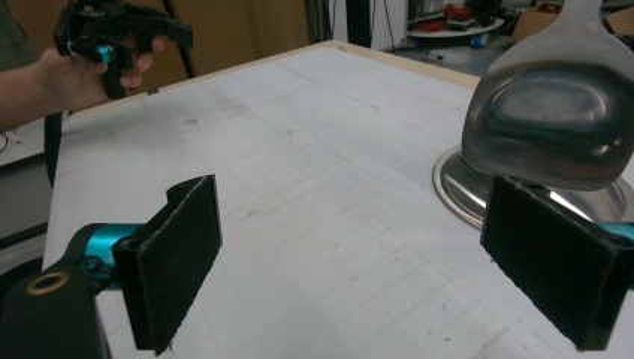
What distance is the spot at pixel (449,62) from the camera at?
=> Roughly 2389 millimetres
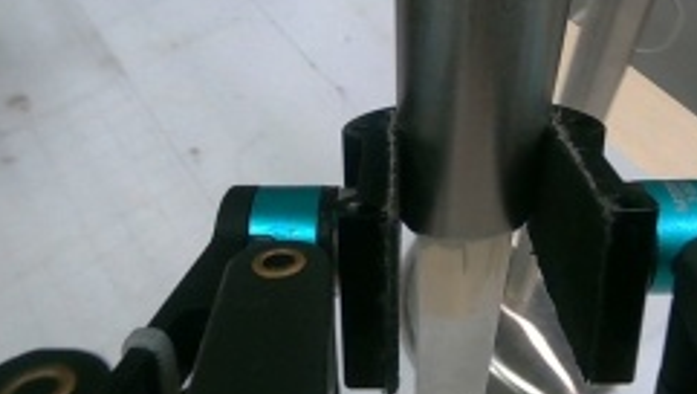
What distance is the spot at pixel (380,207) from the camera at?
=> Roughly 78 millimetres
